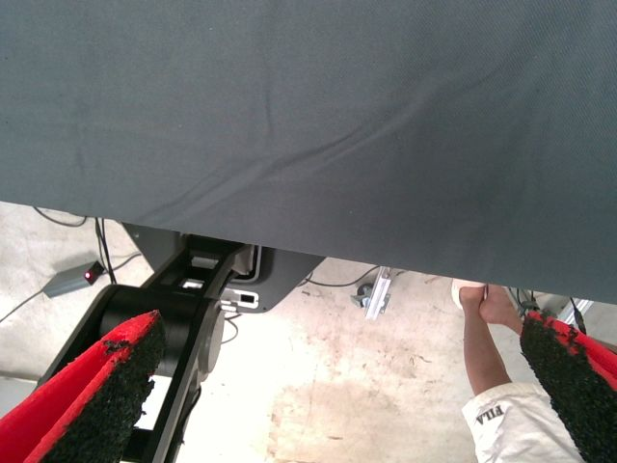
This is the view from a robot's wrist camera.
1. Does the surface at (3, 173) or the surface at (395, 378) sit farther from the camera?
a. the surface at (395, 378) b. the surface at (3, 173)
a
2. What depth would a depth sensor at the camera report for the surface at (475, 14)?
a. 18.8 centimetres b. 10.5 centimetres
a
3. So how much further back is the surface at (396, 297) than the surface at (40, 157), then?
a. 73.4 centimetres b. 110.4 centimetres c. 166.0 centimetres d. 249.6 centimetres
b
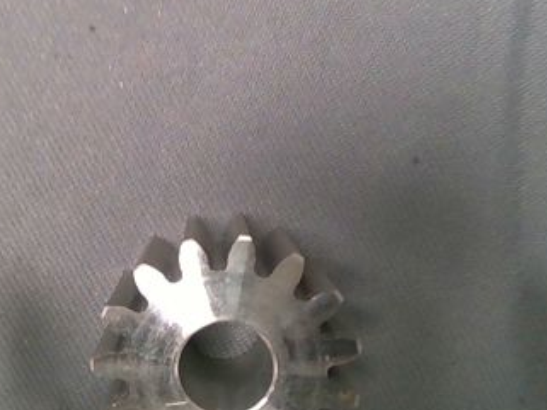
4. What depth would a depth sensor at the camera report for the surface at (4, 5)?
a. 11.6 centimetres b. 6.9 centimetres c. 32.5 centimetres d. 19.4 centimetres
a
